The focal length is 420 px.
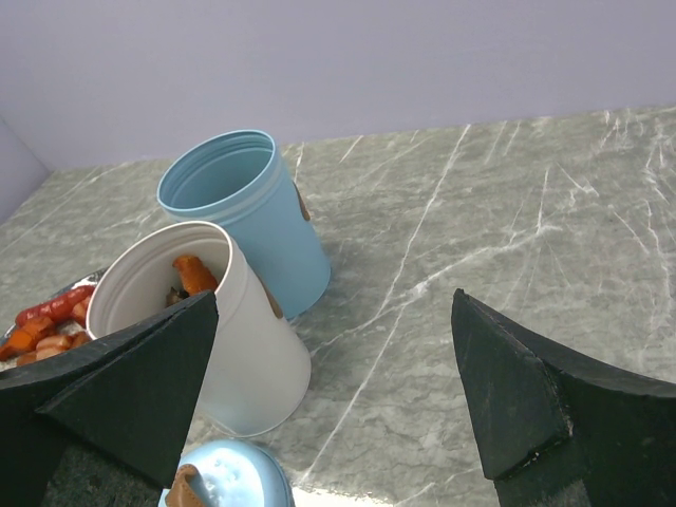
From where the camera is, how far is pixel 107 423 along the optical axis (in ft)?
0.272

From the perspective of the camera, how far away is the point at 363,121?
0.589 meters

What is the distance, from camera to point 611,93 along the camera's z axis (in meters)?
0.487

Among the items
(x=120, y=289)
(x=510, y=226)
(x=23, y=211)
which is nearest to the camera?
(x=120, y=289)

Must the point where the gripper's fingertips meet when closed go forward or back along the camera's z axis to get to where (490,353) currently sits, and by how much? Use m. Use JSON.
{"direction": "back", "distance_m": 0.043}

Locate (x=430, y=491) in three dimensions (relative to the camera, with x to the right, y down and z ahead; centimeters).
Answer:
(5.9, 16.7, 28.5)

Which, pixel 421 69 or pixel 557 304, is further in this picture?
pixel 421 69

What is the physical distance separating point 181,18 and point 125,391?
0.582m

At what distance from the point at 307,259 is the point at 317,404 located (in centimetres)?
13.0

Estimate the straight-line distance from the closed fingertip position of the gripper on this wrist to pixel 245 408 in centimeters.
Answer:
20.7

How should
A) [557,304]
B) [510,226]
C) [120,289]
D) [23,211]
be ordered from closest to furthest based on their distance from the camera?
[120,289] < [557,304] < [510,226] < [23,211]

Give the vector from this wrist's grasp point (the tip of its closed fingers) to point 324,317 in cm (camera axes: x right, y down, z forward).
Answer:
(-1.5, 4.6, 25.8)

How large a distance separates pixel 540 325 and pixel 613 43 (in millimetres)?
333

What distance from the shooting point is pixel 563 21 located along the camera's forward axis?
17.42 inches

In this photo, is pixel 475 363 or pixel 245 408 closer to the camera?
pixel 475 363

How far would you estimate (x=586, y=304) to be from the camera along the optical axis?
34.5 cm

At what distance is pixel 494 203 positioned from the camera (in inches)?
17.62

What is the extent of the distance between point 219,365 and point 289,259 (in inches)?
5.01

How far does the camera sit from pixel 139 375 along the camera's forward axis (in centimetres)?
9.6

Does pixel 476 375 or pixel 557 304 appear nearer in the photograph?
pixel 476 375

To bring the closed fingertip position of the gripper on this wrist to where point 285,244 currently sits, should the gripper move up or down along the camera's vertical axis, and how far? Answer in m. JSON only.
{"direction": "up", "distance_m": 0.024}

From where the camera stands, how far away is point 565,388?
0.070 metres

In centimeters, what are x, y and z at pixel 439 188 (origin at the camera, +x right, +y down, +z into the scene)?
(11.0, -7.3, 48.4)

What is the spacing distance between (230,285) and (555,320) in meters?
0.262

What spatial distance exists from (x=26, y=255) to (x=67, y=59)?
0.996 ft

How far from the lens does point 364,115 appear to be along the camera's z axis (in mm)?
582

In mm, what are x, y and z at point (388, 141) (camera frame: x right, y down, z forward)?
(59, -152, 575)
